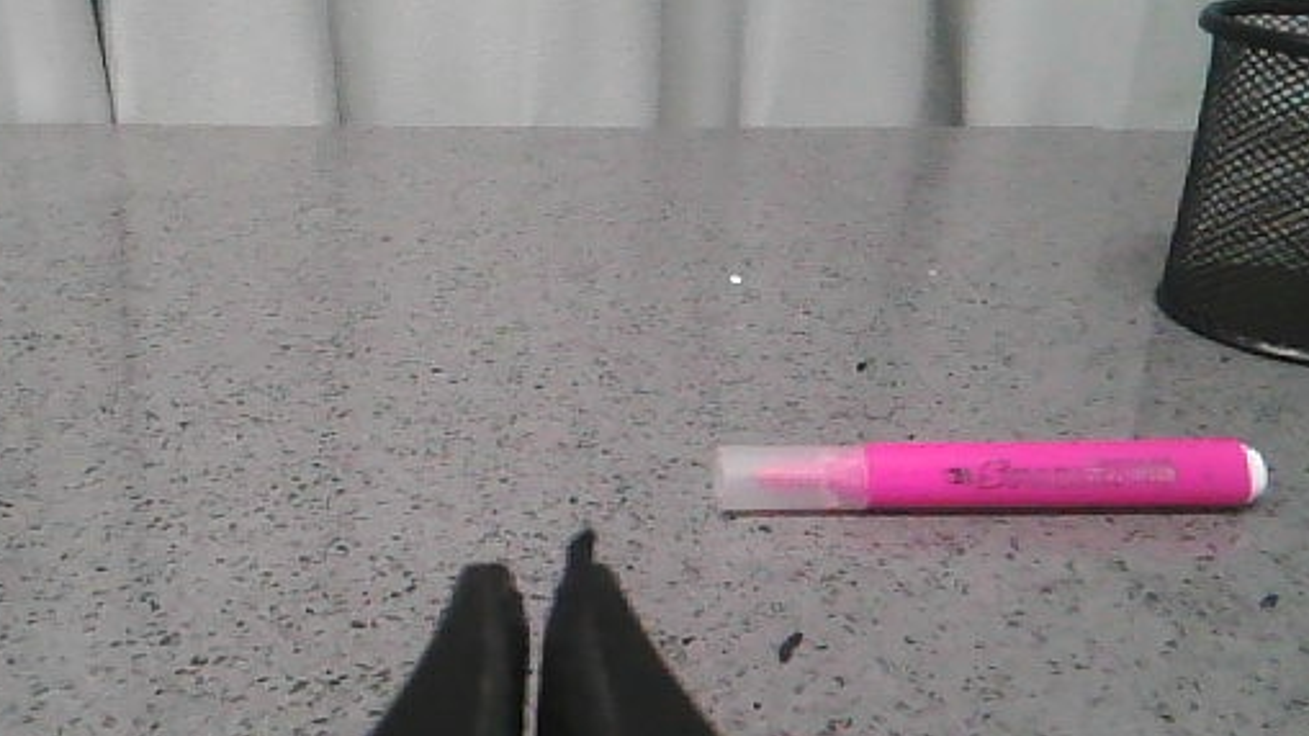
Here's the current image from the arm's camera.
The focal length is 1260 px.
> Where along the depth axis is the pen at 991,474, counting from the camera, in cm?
Roughly 30.2 centimetres from the viewpoint.
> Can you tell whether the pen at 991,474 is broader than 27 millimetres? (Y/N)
N
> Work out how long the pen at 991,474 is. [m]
0.133 metres or so.
